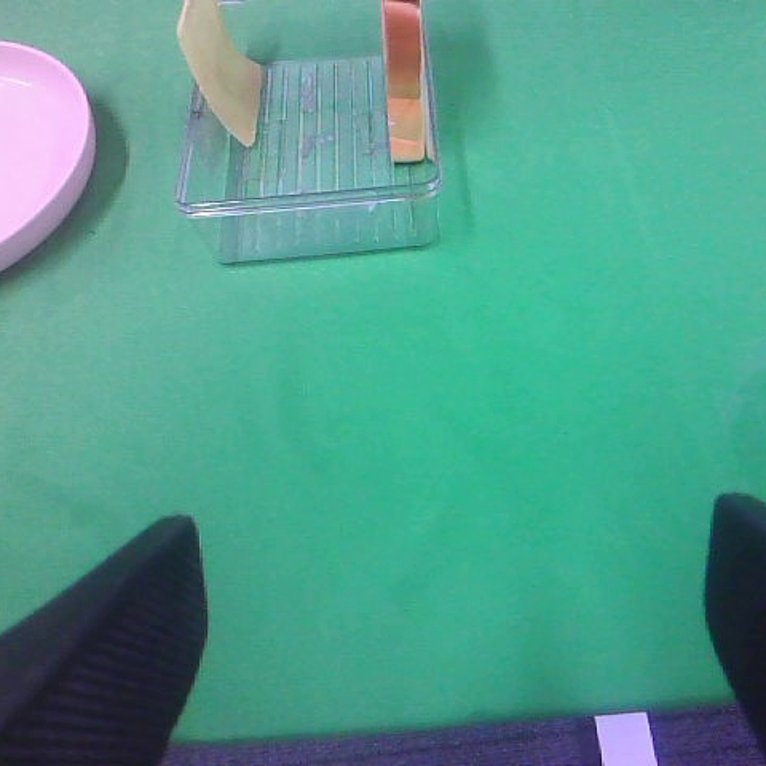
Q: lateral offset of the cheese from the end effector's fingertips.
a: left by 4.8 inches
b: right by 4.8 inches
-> a: left by 4.8 inches
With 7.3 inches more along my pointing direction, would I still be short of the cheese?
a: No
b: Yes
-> b: Yes
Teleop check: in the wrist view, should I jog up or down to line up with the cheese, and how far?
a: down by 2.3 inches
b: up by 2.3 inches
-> b: up by 2.3 inches
